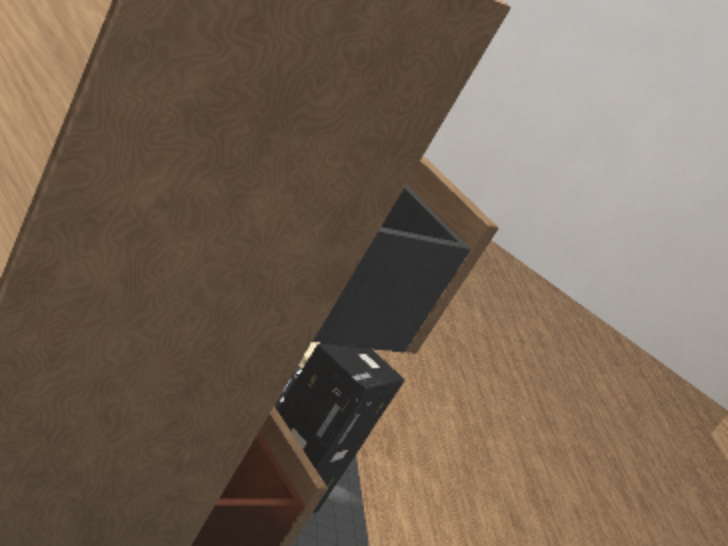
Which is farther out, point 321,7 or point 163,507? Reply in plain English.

For point 321,7 versus point 163,507, the deeper object is point 163,507.

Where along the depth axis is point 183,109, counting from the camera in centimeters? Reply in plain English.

The depth of point 183,109 is 62.8 cm.

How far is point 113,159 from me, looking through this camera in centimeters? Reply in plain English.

From the viewpoint of this photo, point 113,159 is 62.3 cm away.

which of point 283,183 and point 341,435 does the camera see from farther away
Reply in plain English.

In terms of distance to the camera, between point 283,183 and point 341,435 the larger belongs to point 341,435.

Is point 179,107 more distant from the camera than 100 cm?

no

